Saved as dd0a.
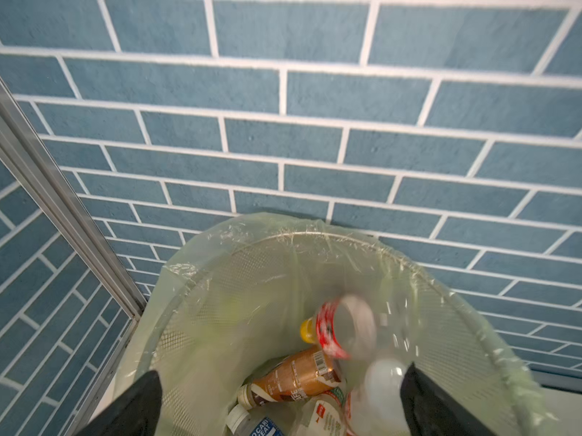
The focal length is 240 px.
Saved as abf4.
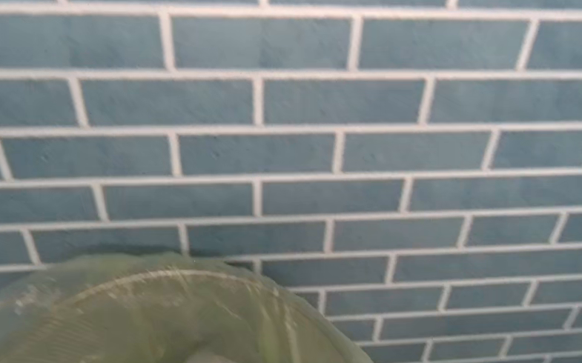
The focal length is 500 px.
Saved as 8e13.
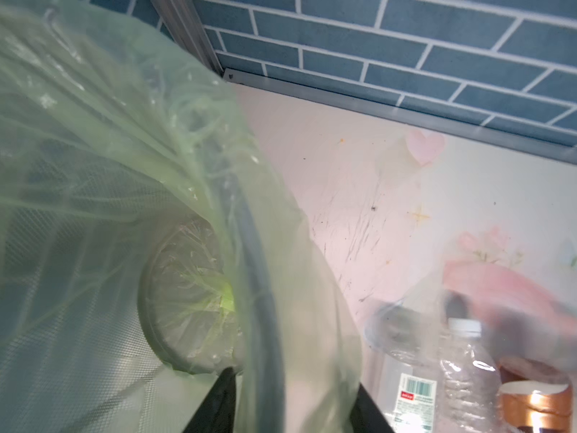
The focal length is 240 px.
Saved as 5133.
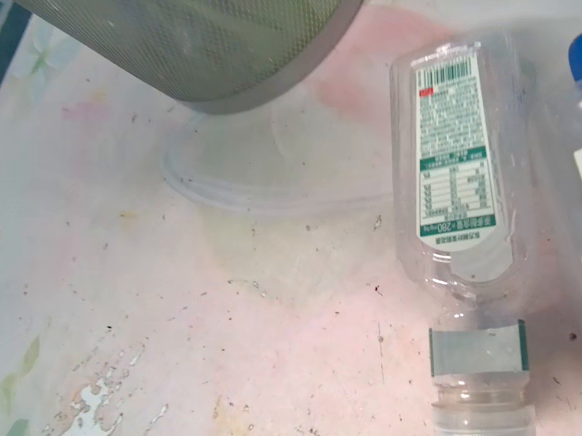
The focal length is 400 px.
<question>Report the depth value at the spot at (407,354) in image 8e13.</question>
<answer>12.2 in</answer>
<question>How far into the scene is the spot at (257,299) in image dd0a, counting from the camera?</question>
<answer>11.6 in</answer>
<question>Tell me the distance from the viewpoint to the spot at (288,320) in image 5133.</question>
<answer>9.7 in</answer>
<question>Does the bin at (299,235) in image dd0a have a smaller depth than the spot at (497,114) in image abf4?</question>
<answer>yes</answer>
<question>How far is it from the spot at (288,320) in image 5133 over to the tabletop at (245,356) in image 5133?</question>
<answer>1.4 in</answer>
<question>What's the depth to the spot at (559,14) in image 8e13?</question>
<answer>9.2 in</answer>
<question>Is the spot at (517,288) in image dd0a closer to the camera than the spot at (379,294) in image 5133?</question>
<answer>no</answer>
